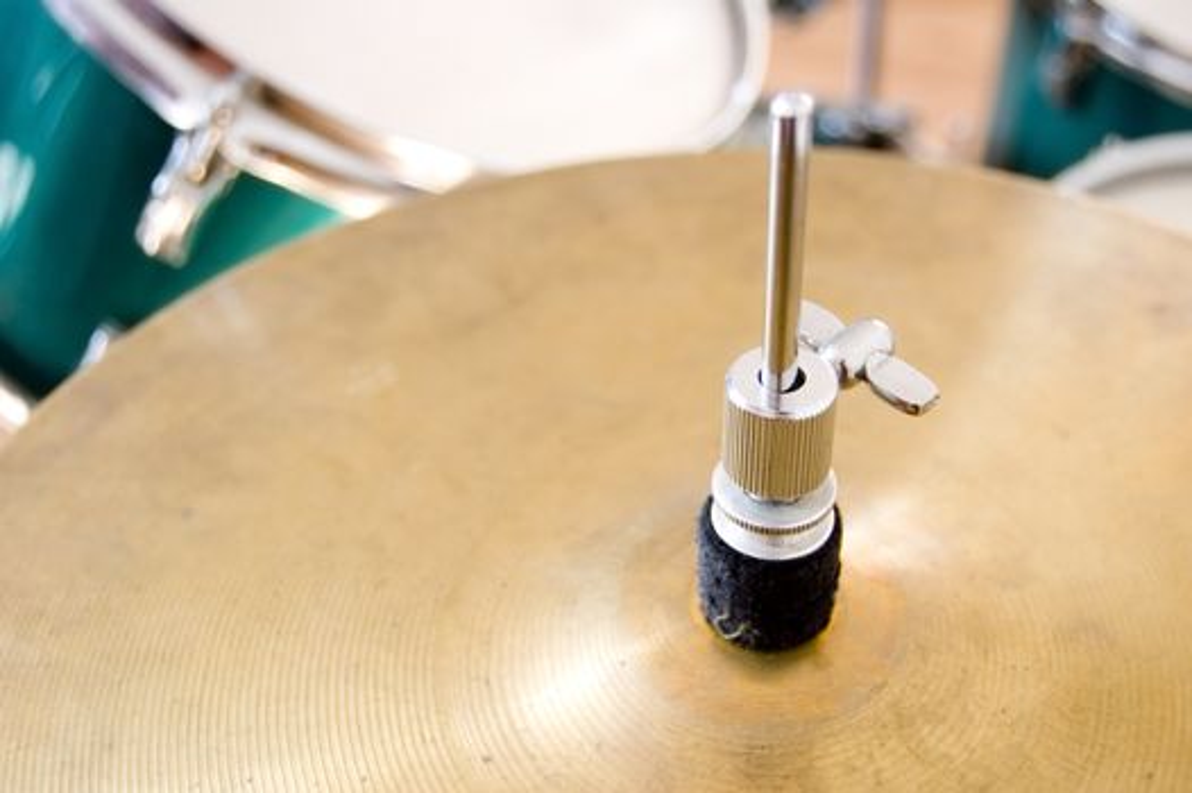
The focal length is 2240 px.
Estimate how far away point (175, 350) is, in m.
0.586
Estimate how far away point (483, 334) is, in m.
0.590
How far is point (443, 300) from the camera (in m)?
0.604
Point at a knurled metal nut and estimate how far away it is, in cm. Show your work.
Position in the image: (778, 429)
Opposite edges: (769, 499), (803, 350)
Span in pixels = √((803 − 769)² + (499 − 350)²) = 153 px
True span ≈ 3.2 cm
Depth = focal length × true span ÷ span in pixels = 2240 × 3.2 ÷ 153 = 46.8 cm
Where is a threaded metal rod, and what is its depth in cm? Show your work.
Position in the image: (785, 236)
Opposite edges: (776, 397), (794, 94)
Span in pixels = √((794 − 776)² + (397 − 94)²) = 304 px
True span ≈ 6.1 cm
Depth = focal length × true span ÷ span in pixels = 2240 × 6.1 ÷ 304 = 44.9 cm
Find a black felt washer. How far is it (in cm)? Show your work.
Position in the image: (767, 590)
Opposite edges: (699, 578), (835, 601)
Span in pixels = √((835 − 699)² + (601 − 578)²) = 138 px
True span ≈ 3.0 cm
Depth = focal length × true span ÷ span in pixels = 2240 × 3.0 ÷ 138 = 48.7 cm
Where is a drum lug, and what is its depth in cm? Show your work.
Position in the image: (186, 189)
Opposite edges: (155, 257), (230, 100)
Span in pixels = √((230 − 155)² + (257 − 100)²) = 174 px
True span ≈ 5.4 cm
Depth = focal length × true span ÷ span in pixels = 2240 × 5.4 ÷ 174 = 69.5 cm
